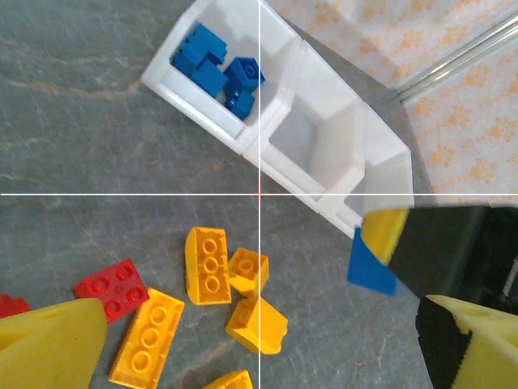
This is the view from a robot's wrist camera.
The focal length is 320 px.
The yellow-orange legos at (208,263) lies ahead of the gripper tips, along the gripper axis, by 6 inches.
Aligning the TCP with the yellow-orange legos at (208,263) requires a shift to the left.
